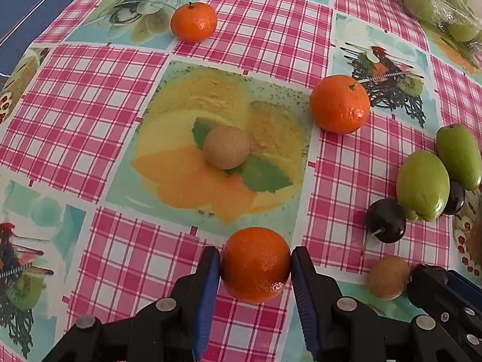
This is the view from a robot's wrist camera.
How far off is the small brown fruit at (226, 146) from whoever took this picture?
14.5 cm
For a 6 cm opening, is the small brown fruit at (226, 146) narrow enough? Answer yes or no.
yes
